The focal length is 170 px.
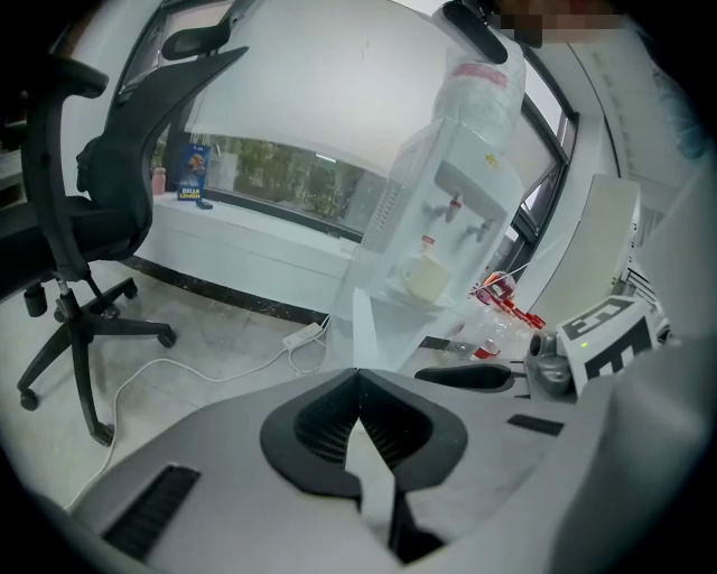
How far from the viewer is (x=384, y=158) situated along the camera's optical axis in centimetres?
78.2

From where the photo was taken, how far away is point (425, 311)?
0.455 m

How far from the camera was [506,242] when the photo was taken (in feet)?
3.914

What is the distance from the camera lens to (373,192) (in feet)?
2.865

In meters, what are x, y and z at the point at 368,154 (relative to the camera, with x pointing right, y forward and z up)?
(0.055, 0.763, 0.712)

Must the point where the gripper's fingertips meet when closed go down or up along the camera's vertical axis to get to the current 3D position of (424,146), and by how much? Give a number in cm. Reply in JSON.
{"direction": "up", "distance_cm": 37.0}

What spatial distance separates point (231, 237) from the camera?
1.824 feet

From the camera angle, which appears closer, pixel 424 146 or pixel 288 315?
pixel 424 146

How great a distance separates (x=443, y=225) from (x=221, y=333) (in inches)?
33.29

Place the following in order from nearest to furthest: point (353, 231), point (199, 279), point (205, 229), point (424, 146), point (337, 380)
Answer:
point (337, 380)
point (424, 146)
point (205, 229)
point (199, 279)
point (353, 231)

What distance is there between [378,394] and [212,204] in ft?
3.404

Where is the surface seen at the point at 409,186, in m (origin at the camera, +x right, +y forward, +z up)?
(0.113, 0.331, 0.223)

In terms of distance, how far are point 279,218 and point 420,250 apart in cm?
75.2

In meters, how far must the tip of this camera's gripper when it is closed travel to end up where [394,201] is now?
0.410

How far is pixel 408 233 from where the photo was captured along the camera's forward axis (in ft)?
1.142

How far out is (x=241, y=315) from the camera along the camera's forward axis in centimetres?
67.7

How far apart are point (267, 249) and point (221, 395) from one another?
0.532 meters

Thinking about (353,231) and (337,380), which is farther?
(353,231)

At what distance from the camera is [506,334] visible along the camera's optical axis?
0.727 m

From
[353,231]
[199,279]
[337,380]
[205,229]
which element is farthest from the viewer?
[353,231]

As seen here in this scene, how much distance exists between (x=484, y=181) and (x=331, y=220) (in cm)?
78.1

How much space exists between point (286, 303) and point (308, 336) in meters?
0.182

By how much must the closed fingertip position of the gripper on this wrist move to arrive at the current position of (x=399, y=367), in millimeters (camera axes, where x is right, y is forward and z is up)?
(168, 558, -280)

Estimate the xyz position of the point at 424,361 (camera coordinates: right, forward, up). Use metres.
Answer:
(0.381, 0.895, -0.422)

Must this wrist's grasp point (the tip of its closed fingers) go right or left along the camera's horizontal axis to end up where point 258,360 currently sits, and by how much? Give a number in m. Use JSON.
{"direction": "left", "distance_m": 0.375}

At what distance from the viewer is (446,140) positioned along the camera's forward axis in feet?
0.826

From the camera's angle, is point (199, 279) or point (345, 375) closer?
point (345, 375)
